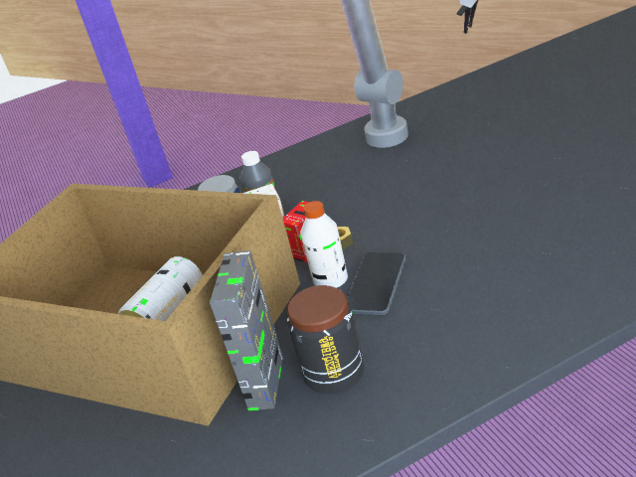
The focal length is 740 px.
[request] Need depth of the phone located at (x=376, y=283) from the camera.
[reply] 113.6 centimetres
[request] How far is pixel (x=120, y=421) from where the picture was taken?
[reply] 101.1 centimetres
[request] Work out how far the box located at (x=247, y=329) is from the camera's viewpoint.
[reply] 89.6 centimetres
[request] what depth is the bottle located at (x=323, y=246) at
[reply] 111.5 centimetres
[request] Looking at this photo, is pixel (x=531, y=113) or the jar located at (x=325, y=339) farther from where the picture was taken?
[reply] pixel (x=531, y=113)
